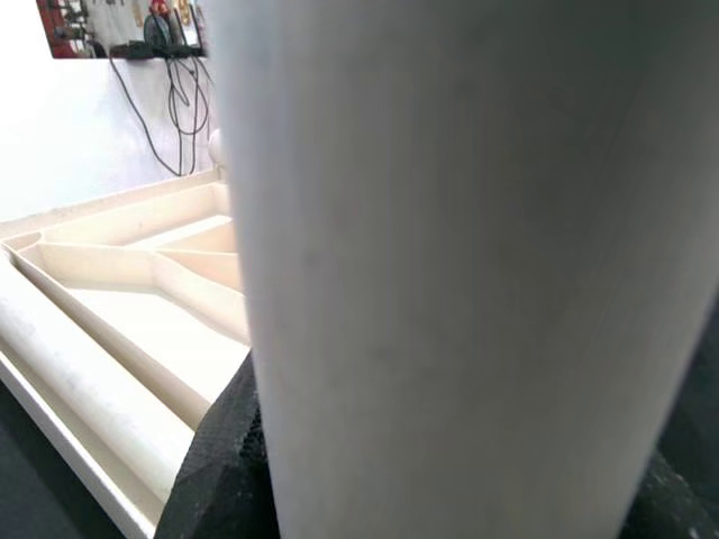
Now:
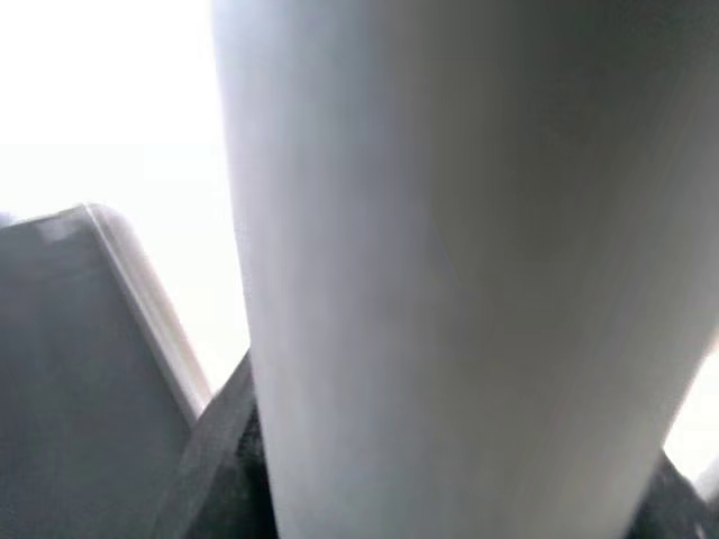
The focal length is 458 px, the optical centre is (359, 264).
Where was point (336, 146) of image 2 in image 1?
[320, 284]
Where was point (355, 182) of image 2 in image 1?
[340, 312]
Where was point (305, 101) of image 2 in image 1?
[286, 247]
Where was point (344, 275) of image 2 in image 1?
[331, 387]
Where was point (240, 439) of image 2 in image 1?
on the gripper
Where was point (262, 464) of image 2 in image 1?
on the gripper
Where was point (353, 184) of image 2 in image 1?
[337, 314]
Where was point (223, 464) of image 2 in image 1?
on the gripper
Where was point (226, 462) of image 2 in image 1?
on the gripper
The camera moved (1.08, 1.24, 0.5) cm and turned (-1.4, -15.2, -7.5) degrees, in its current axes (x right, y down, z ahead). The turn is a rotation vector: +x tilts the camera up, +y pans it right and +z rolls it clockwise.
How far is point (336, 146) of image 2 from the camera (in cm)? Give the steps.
In image 1: (320, 284)
Lens distortion: small
Without the rotation = (320, 284) rotated by (1.4, 15.2, 7.5) degrees = (441, 276)
Shift in y = 276 - 146 = 130 px
Pixels from centre = 276 - 264 = 12 px
Depth = (focal length * move down - pixels from centre * move ahead) / shift = (458 * 1.24 - 12 * 0.5) / 130 = (567.92 - 6) / 130 = 561.92 / 130 = 4.3 cm
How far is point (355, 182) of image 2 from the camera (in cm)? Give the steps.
In image 1: (340, 312)
Lens distortion: small
Without the rotation = (340, 312) rotated by (1.4, 15.2, 7.5) degrees = (457, 307)
Shift in y = 307 - 182 = 125 px
Pixels from centre = 307 - 264 = 43 px
Depth = (focal length * move down - pixels from centre * move ahead) / shift = (458 * 1.24 - 43 * 0.5) / 125 = (567.92 - 21.5) / 125 = 546.42 / 125 = 4.4 cm
